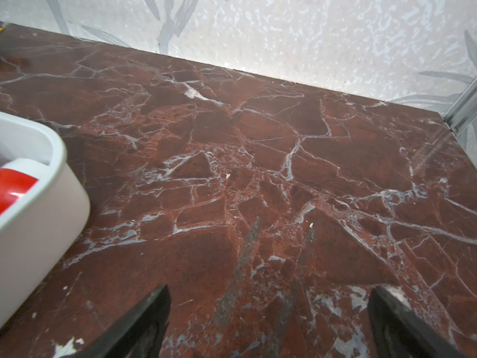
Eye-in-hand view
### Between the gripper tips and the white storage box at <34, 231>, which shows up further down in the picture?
The gripper tips

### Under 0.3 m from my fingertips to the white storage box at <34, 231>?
Yes

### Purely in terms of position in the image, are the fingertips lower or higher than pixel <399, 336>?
Higher

